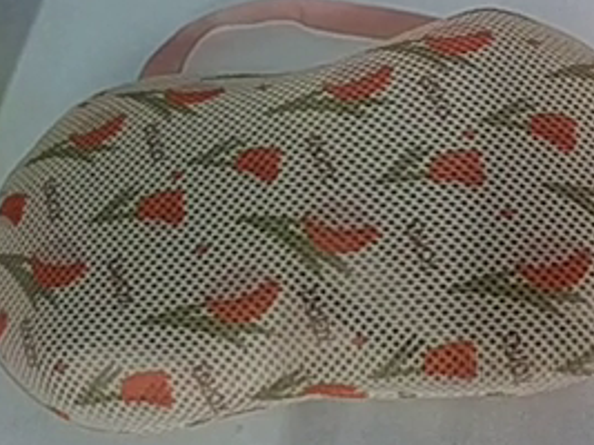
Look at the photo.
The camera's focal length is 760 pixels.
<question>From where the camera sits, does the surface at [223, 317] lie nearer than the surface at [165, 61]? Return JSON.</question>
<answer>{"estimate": true}</answer>
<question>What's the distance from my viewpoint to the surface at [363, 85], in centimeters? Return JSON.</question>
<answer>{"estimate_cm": 31.7}</answer>
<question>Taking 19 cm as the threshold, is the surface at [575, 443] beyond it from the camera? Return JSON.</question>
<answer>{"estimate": true}</answer>
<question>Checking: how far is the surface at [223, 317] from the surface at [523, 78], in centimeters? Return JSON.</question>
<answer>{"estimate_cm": 15.7}</answer>
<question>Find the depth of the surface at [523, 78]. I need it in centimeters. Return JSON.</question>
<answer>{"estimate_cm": 30.8}</answer>
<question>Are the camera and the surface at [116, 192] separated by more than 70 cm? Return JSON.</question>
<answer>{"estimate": false}</answer>
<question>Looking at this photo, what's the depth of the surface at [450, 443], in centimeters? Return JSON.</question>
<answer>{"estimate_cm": 31.0}</answer>
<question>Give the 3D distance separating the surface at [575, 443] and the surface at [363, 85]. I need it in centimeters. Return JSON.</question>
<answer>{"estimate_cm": 17.6}</answer>
